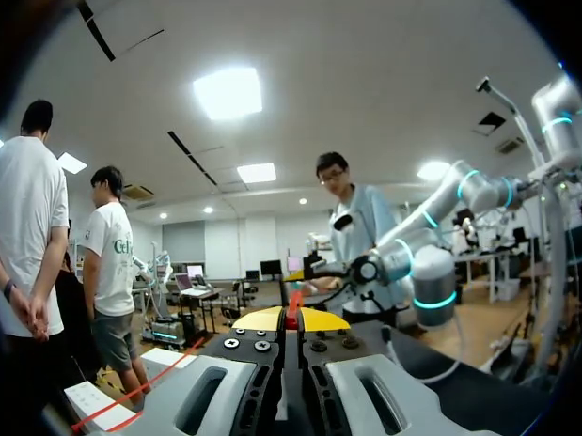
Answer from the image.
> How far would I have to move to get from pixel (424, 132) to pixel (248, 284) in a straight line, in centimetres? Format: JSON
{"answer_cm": 460.5}
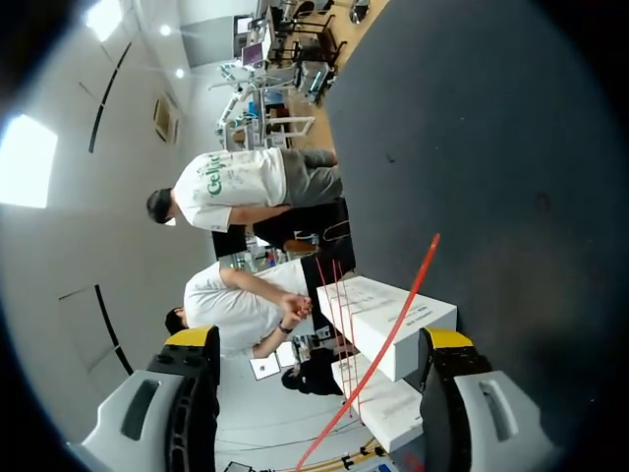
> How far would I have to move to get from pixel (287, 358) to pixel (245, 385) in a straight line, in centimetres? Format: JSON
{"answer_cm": 148.2}
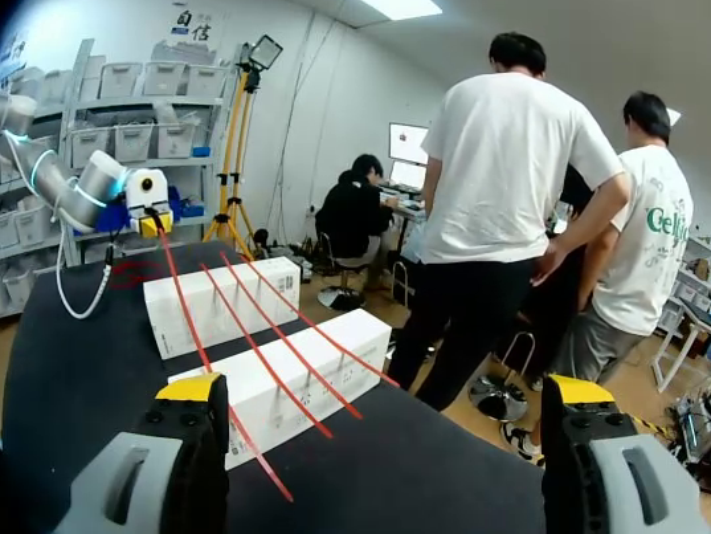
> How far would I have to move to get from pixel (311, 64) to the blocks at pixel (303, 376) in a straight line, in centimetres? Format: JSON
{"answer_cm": 301.5}
